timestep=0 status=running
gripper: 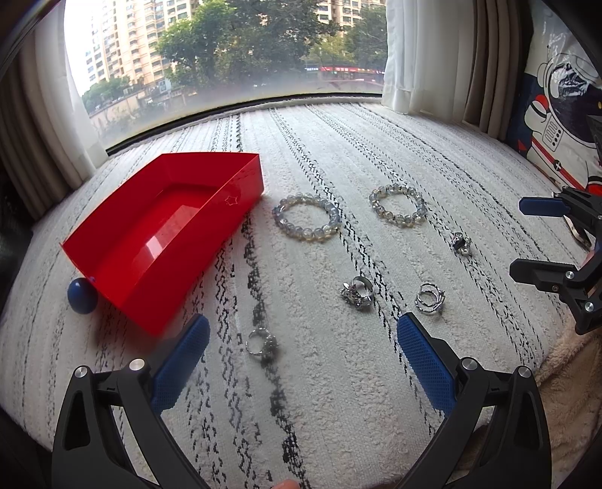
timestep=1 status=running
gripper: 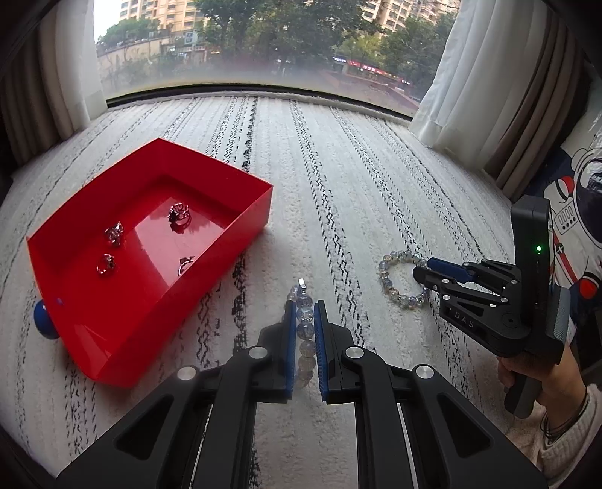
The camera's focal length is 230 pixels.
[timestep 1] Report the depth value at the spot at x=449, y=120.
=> Somewhere near 46.0 cm.
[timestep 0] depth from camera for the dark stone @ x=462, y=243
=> 18.8 cm from the camera.
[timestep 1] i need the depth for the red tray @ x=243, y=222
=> About 17.6 cm from the camera.
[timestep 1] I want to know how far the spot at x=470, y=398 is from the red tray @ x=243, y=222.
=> My estimate is 28.1 cm.
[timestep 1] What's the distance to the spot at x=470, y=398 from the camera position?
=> About 15.1 cm from the camera.
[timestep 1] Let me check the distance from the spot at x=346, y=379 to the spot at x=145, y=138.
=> Best guess: 45.1 cm.
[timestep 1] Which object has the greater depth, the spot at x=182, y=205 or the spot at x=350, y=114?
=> Looks like the spot at x=350, y=114.
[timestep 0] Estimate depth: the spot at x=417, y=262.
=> 19.0 cm or so.
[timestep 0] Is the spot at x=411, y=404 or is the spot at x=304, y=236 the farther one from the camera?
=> The spot at x=304, y=236 is further away.
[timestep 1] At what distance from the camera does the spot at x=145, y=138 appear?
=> I'd say 31.0 cm.
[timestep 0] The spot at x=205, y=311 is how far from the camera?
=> It's roughly 17.0 cm from the lens.
